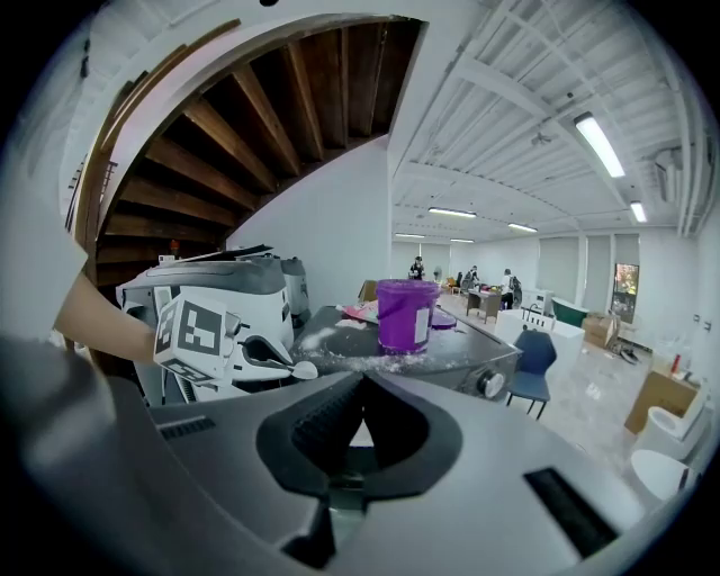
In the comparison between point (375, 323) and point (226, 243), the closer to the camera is point (375, 323).
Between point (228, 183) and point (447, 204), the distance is 422.3 cm.
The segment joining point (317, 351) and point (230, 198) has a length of 151.2 cm.
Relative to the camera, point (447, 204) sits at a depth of 363.1 cm.
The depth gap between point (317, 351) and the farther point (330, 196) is 118.6 cm.
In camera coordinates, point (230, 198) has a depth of 109.2 cm.
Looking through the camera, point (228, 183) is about 101.2 cm away.
